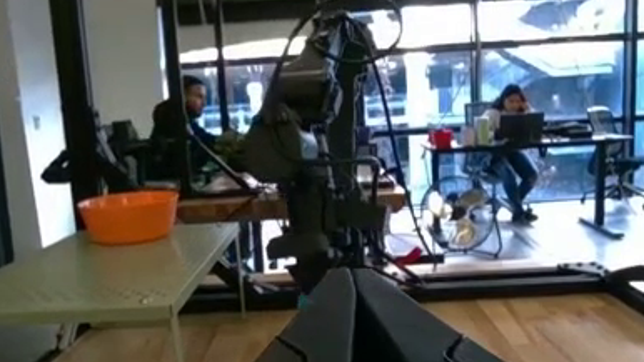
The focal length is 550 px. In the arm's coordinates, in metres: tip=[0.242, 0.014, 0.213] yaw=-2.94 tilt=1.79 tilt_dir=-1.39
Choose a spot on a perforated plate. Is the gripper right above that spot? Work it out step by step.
Perforated plate: at (82, 282)
Spot straight below the gripper: below the picture
Offset right in the picture ~ -0.221 m
Offset up in the picture ~ 0.358 m
Picture right, in the arm's axes = (cos(yaw), sin(yaw)) = (cos(-2.94), sin(-2.94)) = (-0.980, -0.200)
Picture up, in the arm's axes = (-sin(yaw), cos(yaw)) = (0.200, -0.980)
Move = offset right * picture right + offset up * picture up = -0.221 * (-0.980, -0.200) + 0.358 * (0.200, -0.980) = (0.288, -0.307) m
New position = tip + move = (0.242, 0.014) + (0.288, -0.307) = (0.530, -0.293) m
Length of the move = sqrt(0.288**2 + (-0.307)**2) = 0.421 m
Lined up (within 0.02 m)? 0.421 >= 0.02, so no
